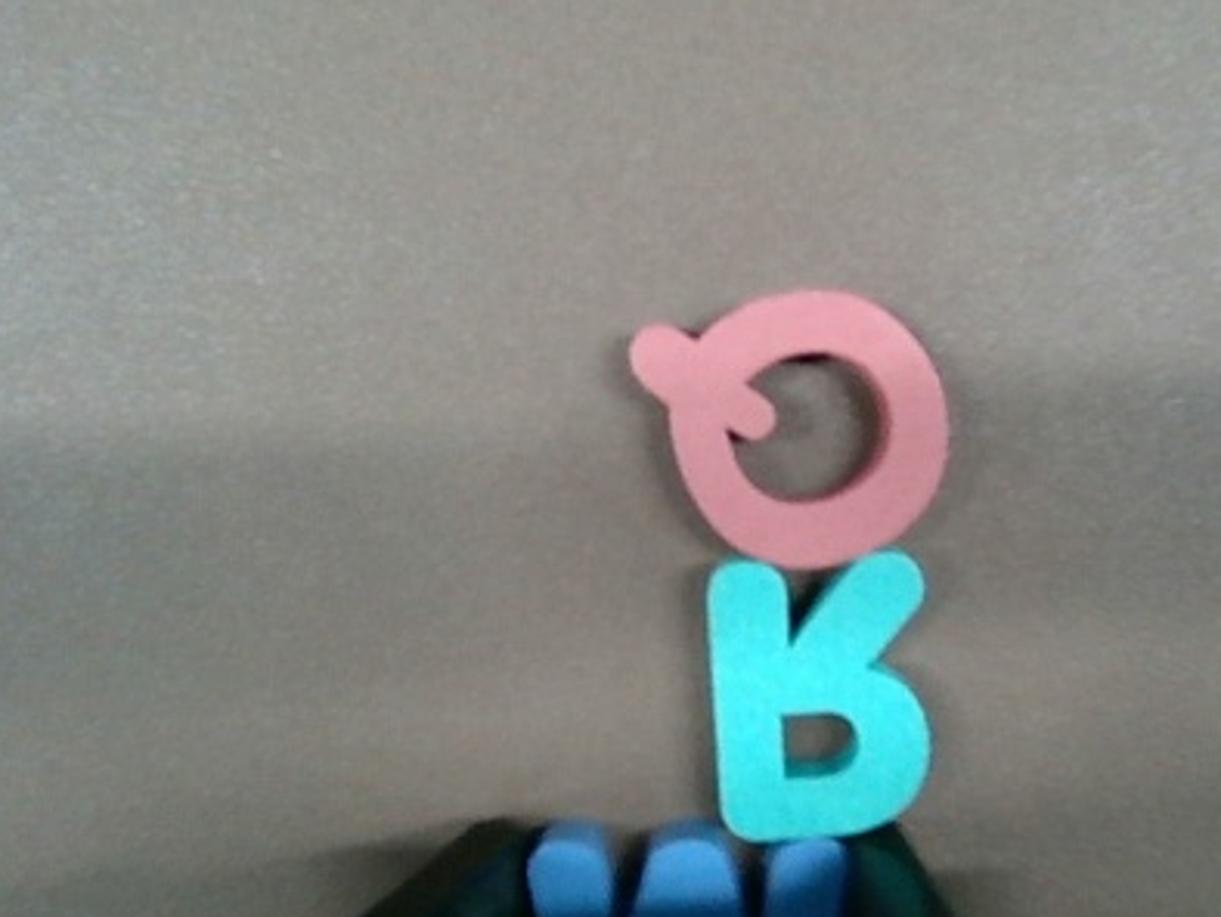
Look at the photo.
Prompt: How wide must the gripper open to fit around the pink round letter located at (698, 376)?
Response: about 3.2 cm

